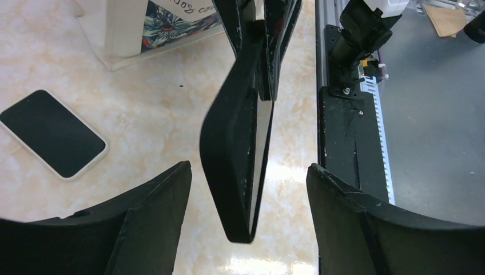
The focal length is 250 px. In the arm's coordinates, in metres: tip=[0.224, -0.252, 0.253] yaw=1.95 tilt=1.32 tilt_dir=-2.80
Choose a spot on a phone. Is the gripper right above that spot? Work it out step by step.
Phone: at (51, 131)
Going straight down, the gripper lands at: (246, 169)
Offset right in the image ~ -0.253 m
Offset up in the image ~ 0.115 m
Image right, in the arm's axes = (cos(yaw), sin(yaw)) = (cos(1.95), sin(1.95)) = (-0.370, 0.929)
Image up, in the arm's axes = (-sin(yaw), cos(yaw)) = (-0.929, -0.370)
Move = offset right * image right + offset up * image up = -0.253 * (-0.370, 0.929) + 0.115 * (-0.929, -0.370) = (-0.013, -0.278) m
Target = tip + move = (0.224, -0.252) + (-0.013, -0.278) = (0.211, -0.530) m
Length of the move = sqrt((-0.013)**2 + (-0.278)**2) = 0.278 m
Lined up (within 0.02 m)? 0.278 >= 0.02, so no
